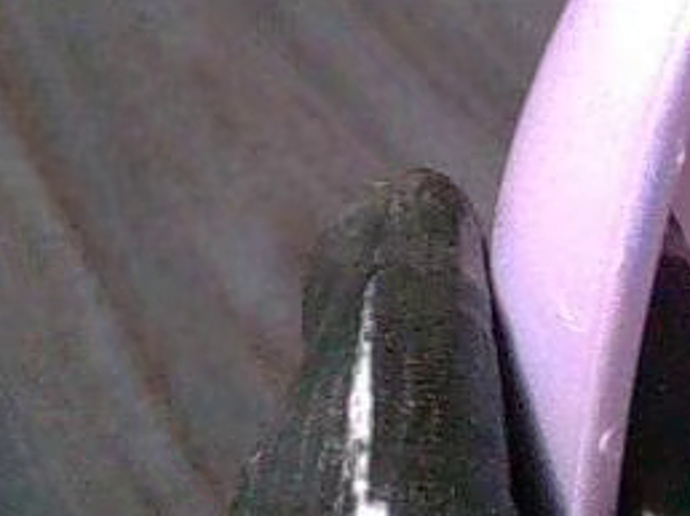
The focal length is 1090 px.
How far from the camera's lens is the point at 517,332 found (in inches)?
2.80

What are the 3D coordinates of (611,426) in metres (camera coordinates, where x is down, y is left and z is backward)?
(0.010, -0.015, -0.062)

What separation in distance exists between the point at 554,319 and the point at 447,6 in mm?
171

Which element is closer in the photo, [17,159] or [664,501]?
[664,501]

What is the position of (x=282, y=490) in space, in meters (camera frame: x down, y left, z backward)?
(0.013, 0.003, -0.064)

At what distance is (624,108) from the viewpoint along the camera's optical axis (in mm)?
63

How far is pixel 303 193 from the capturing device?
191 mm

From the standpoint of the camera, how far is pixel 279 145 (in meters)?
0.195

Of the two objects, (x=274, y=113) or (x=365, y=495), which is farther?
(x=274, y=113)

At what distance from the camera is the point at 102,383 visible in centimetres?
16.4

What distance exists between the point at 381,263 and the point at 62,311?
104mm

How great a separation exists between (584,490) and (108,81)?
15.0cm

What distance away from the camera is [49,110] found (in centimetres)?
18.7

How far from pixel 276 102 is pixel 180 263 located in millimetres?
40

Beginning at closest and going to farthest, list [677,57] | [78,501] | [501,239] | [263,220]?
[677,57] → [501,239] → [78,501] → [263,220]

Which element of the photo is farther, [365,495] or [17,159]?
[17,159]

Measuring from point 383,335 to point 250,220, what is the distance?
0.391 feet

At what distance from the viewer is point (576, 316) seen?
0.064m

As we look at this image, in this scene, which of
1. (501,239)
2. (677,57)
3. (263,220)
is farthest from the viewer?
(263,220)

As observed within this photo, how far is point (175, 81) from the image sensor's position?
197 mm

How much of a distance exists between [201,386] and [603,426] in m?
0.111

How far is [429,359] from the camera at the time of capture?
66mm

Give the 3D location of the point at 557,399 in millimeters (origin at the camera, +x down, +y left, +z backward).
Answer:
(8, -13, -65)
